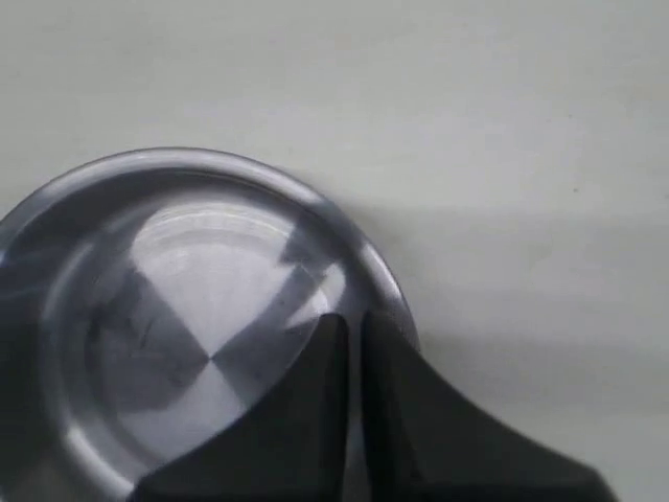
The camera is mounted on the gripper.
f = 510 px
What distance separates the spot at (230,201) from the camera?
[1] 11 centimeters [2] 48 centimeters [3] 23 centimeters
3
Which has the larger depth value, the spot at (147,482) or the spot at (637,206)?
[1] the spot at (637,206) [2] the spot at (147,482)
1
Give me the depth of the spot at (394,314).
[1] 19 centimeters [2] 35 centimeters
1
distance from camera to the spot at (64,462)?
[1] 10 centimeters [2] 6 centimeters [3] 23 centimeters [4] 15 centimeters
3
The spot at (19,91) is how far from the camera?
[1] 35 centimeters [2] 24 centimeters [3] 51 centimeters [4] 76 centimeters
2
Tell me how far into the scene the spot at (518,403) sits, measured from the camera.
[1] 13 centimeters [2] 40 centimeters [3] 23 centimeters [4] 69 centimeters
3
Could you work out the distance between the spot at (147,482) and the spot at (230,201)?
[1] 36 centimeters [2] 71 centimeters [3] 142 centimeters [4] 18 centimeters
4
